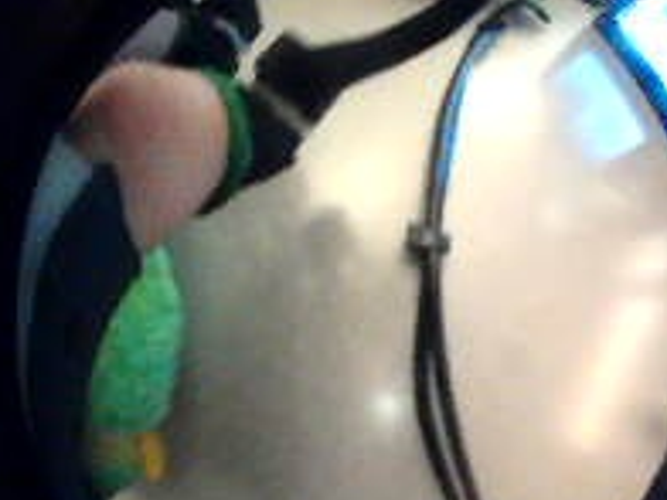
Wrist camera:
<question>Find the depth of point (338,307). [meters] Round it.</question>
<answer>0.08 m</answer>
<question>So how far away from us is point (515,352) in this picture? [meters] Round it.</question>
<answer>0.07 m</answer>
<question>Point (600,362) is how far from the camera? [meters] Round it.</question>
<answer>0.06 m</answer>
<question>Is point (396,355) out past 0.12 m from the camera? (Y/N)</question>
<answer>N</answer>
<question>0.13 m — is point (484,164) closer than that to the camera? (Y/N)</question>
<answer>Y</answer>
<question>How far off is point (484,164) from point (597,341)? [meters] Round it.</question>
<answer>0.09 m</answer>
